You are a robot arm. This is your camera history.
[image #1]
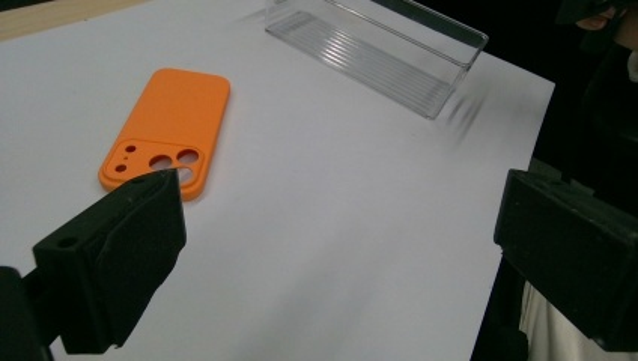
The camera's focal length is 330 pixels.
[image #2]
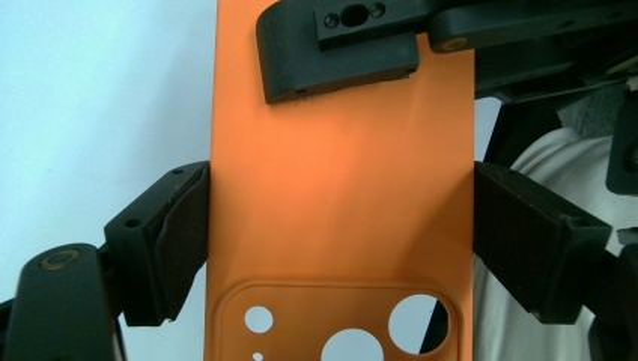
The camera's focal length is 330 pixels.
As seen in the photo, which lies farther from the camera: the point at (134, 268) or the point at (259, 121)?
point at (259, 121)
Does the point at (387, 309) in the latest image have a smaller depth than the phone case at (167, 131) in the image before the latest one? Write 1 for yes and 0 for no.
1
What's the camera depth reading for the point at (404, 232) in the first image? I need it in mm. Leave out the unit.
267
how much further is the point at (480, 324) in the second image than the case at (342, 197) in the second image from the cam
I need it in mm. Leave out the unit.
152
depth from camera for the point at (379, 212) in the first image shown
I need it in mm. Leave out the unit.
275
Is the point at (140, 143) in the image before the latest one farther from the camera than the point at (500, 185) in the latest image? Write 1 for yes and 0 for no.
1
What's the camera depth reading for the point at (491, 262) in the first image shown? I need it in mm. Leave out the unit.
264
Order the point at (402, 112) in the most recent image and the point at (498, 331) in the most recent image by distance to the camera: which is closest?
point at (402, 112) in the most recent image
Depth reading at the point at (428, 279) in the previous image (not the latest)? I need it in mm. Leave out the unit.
243
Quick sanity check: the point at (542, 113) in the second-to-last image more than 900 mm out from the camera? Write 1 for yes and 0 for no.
0
